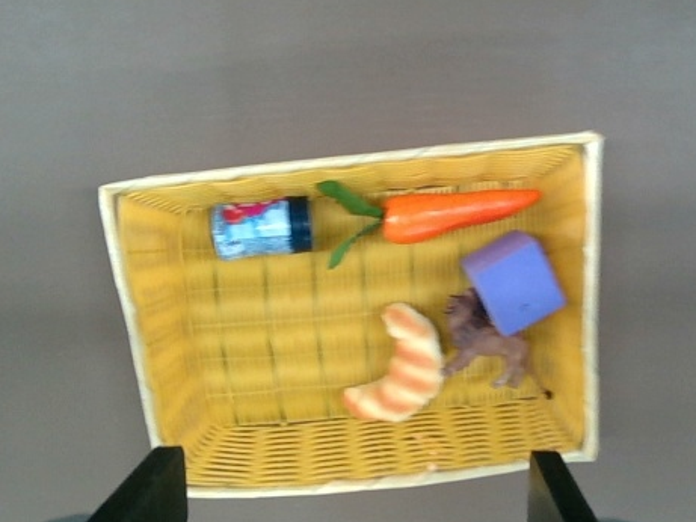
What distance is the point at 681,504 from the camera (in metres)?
0.59

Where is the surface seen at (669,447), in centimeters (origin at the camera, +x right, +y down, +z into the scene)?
(33.0, 19.2, 57.2)

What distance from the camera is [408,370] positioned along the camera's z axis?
519 millimetres

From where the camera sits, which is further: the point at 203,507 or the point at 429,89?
the point at 203,507

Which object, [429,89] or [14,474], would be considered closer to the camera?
[429,89]

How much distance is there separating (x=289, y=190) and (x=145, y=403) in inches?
8.44

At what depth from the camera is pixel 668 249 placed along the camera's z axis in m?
0.52

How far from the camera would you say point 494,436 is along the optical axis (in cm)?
53.0

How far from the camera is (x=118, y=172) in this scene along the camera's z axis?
0.52m

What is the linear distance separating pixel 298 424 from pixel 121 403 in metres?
0.17

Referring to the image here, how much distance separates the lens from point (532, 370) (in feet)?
1.77

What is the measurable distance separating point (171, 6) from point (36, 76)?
126 mm

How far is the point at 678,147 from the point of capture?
50.2 centimetres

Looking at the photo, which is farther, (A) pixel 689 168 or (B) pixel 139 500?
(A) pixel 689 168

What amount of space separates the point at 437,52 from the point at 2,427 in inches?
20.81

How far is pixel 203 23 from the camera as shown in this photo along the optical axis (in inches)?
19.23

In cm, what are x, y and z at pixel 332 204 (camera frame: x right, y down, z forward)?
(-1.2, -5.0, 51.6)

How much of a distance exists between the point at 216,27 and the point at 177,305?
0.788 feet

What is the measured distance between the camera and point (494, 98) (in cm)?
49.6

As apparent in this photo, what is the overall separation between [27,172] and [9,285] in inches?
4.10

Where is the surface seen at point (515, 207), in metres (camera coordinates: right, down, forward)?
(0.145, -0.046, 0.493)

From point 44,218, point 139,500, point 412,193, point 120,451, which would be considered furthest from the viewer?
point 120,451

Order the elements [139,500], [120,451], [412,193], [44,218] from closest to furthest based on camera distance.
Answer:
[139,500] < [412,193] < [44,218] < [120,451]
